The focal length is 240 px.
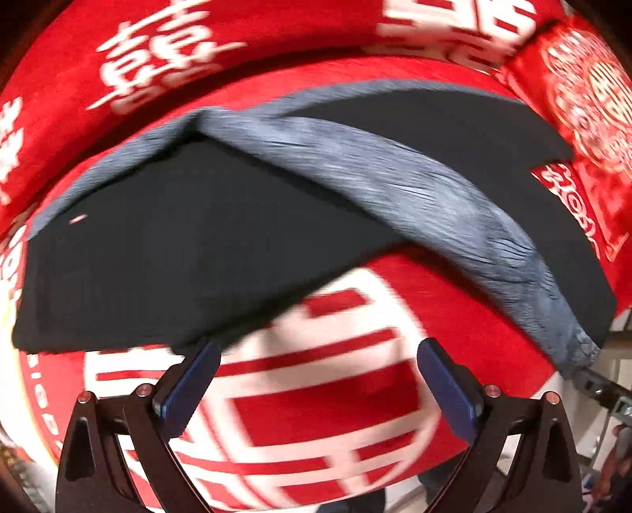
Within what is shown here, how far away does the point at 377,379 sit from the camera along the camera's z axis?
0.152 metres

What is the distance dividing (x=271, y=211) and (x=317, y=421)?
151 millimetres

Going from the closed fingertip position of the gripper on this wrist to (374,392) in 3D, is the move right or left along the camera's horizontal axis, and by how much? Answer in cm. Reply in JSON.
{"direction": "right", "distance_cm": 3.9}

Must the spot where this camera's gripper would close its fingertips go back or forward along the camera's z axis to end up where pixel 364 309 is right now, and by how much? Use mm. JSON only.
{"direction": "forward", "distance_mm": 32}

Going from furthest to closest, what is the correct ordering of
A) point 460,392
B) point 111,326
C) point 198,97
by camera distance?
point 198,97 > point 111,326 > point 460,392

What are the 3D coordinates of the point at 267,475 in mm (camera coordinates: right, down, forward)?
(-38, 158, 134)

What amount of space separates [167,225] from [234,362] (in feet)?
0.388

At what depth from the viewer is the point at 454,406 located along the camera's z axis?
6.6cm

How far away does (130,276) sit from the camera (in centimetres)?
15.8

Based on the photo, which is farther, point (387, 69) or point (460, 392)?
point (387, 69)

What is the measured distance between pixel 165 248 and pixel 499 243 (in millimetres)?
247

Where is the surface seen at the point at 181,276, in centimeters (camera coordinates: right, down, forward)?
(-9.9, 0.6, 15.9)

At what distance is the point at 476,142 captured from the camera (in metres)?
0.203

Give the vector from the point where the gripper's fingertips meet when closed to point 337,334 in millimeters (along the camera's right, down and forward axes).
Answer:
(13, 10, 28)

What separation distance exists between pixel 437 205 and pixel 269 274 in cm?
11.9

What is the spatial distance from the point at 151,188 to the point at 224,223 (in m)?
0.093

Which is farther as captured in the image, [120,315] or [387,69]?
[387,69]

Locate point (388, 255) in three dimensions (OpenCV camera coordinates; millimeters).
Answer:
(51, -9, 172)

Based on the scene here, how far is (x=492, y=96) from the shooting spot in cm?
24.6

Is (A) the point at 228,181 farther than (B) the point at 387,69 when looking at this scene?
No

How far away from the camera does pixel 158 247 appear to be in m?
0.163

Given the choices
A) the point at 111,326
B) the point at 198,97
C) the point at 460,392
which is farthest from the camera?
the point at 198,97

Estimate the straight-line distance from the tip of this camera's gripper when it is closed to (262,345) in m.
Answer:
0.048

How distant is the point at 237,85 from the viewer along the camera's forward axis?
23.3 cm

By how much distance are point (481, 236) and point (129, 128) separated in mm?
413

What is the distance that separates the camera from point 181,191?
0.174 m

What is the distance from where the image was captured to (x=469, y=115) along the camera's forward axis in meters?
0.219
